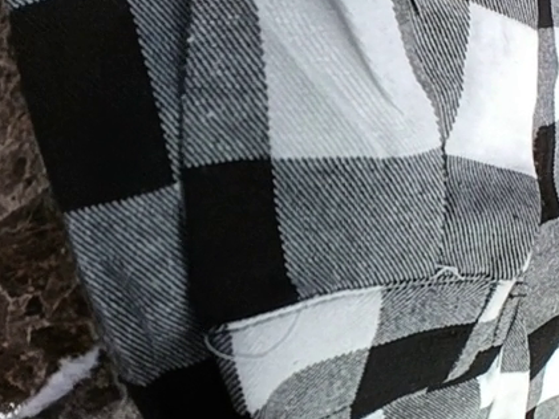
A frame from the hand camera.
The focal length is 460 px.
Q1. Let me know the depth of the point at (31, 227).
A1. 8.3 cm

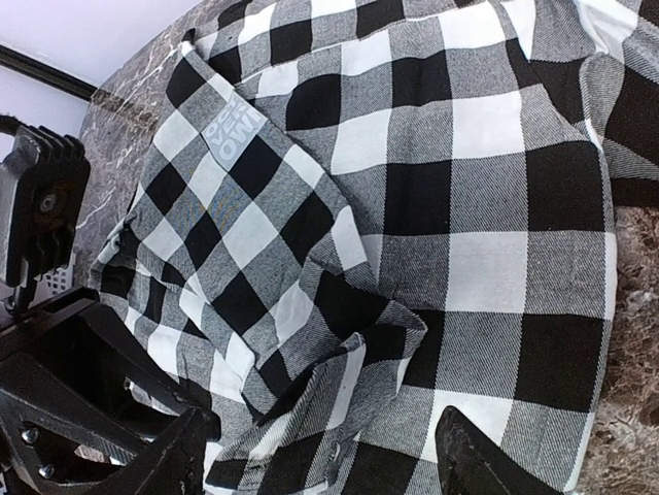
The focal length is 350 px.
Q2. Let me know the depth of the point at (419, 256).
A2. 17.9 cm

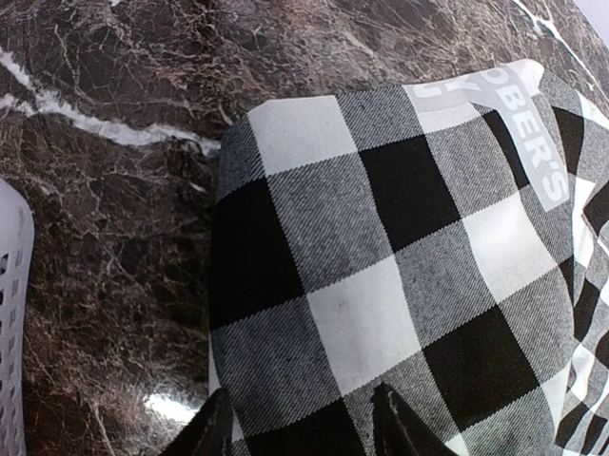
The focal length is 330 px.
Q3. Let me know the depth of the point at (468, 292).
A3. 11.3 cm

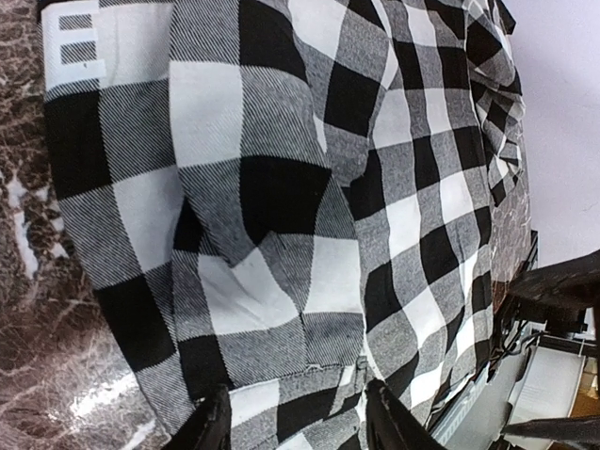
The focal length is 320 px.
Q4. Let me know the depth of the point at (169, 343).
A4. 11.5 cm

